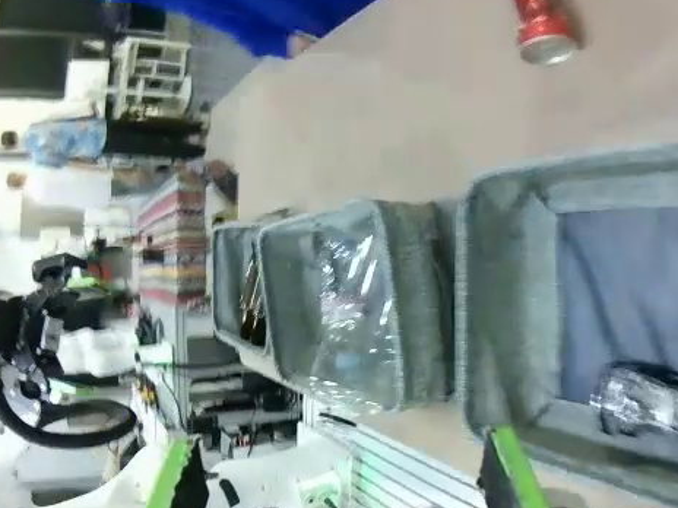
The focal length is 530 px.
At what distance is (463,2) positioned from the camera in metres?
0.534

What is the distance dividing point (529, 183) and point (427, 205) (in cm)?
16.1

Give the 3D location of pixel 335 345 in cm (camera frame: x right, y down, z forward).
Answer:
(-0.4, 10.7, 61.1)

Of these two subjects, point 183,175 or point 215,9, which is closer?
point 215,9

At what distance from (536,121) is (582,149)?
0.193ft

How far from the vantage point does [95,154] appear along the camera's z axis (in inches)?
158.99

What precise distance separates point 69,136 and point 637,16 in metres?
4.359

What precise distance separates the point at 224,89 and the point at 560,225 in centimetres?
434.3

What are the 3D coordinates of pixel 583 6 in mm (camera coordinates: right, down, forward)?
(216, -223, 399)

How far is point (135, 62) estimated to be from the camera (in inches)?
192.90

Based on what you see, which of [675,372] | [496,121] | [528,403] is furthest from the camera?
[496,121]

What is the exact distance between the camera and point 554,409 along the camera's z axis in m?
0.417

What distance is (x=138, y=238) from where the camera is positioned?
2727 millimetres

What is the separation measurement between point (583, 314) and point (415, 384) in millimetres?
177

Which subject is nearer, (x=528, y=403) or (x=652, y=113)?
(x=652, y=113)

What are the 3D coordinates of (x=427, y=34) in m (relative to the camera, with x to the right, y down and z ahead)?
(0.106, -0.266, 0.593)

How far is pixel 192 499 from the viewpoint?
11.7 centimetres

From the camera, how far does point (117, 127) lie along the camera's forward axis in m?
4.101

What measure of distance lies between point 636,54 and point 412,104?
0.299 m

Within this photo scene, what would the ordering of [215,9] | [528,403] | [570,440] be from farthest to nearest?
[215,9], [528,403], [570,440]

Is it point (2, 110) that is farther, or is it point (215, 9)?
point (2, 110)

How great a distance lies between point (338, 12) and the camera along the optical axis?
0.797m

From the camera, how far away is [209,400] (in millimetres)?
2526
